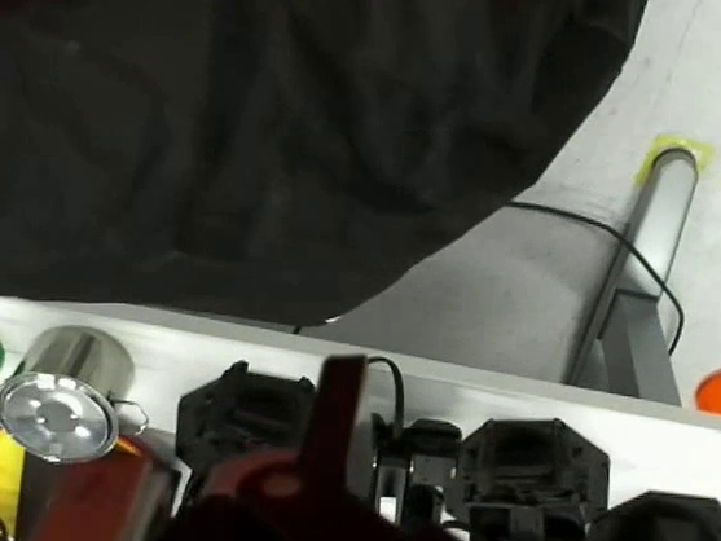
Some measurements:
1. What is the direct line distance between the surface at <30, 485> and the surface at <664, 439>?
About 0.571m.
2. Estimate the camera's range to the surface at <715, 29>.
About 1.232m.
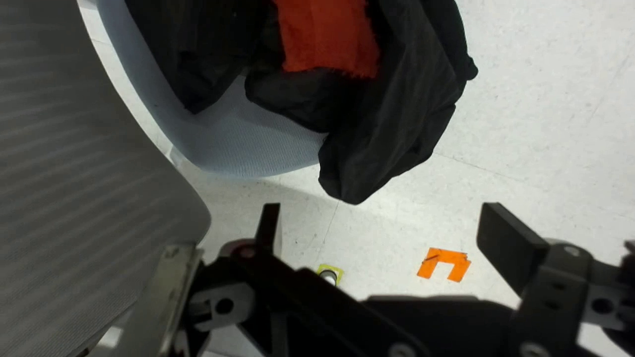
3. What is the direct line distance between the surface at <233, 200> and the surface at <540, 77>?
About 1.007m.
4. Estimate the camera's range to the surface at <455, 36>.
About 0.493m.
